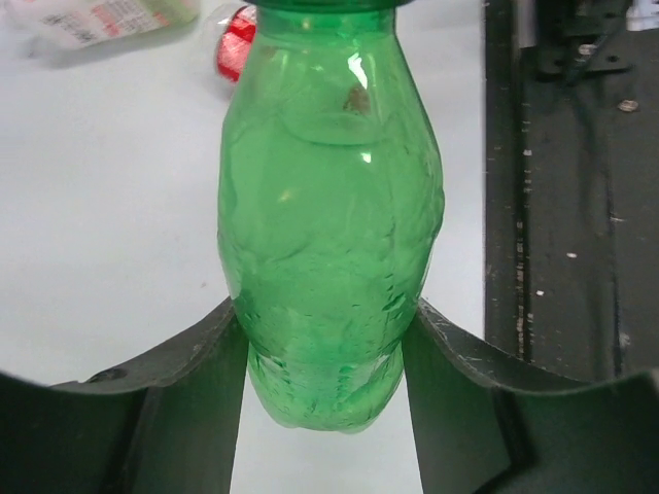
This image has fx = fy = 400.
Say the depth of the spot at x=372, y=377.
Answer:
About 12.6 cm.
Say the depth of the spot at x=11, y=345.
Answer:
About 41.2 cm.
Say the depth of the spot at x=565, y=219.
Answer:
About 31.4 cm.
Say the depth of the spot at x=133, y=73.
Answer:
About 44.4 cm.
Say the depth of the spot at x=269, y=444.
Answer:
About 33.4 cm.
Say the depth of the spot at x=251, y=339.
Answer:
About 11.6 cm.
